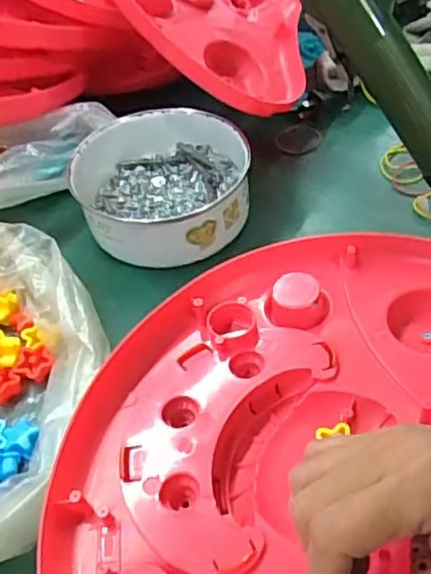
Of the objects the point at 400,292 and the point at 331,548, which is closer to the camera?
the point at 331,548

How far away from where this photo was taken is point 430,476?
215 millimetres

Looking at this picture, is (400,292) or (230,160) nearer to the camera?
(400,292)

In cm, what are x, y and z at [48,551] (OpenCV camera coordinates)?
(-8.4, 13.4, 31.0)

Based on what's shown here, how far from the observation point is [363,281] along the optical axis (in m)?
0.42

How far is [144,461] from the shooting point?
13.59 inches

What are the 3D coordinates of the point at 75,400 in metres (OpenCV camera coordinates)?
(-0.087, 0.072, 0.391)

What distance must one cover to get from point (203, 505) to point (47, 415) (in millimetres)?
122

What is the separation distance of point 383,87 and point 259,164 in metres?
0.15

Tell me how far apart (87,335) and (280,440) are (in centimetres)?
15.0

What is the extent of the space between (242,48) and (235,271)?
0.23 metres

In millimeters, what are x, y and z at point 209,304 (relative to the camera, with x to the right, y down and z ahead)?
(-3, 12, 417)

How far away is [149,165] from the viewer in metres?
0.56

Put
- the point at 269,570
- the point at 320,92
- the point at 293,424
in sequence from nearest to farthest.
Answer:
the point at 269,570
the point at 293,424
the point at 320,92

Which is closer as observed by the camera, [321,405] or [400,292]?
[321,405]

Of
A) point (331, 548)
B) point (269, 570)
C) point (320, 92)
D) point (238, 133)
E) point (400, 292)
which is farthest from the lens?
point (320, 92)

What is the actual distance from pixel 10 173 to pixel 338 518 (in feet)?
1.28

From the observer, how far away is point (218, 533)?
1.016 ft

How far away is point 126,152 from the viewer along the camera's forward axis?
1.798 feet

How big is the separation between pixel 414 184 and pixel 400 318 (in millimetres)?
174

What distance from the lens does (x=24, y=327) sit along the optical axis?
0.45m

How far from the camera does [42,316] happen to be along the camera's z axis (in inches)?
17.57

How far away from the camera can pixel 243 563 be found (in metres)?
0.30
